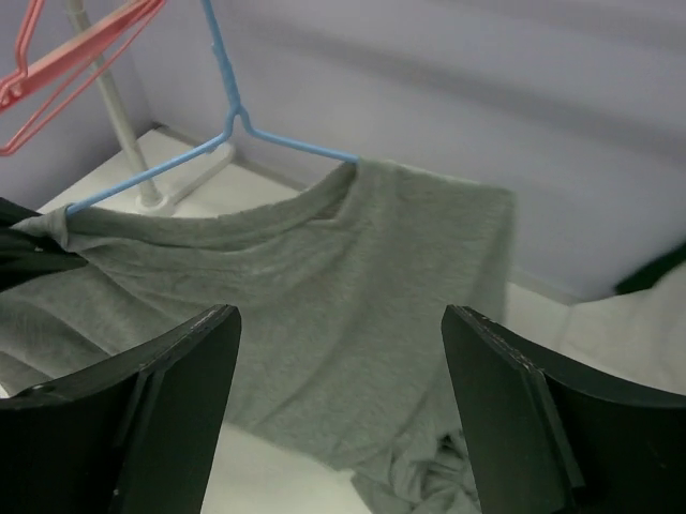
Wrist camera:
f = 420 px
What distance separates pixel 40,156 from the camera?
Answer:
72.4 cm
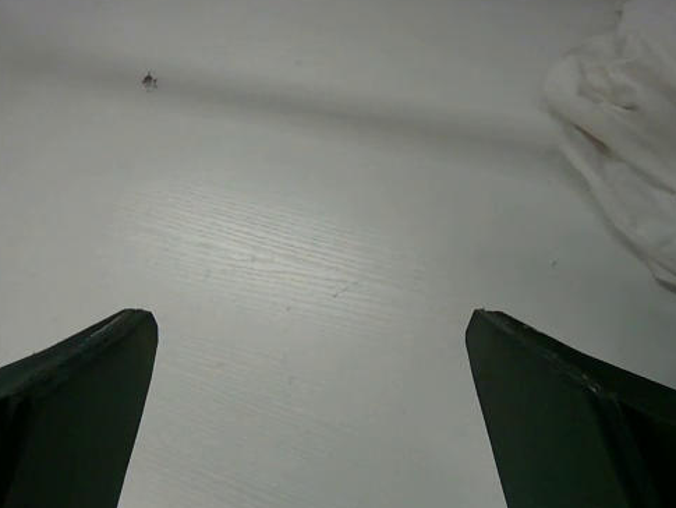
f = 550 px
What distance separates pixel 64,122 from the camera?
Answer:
49.2 cm
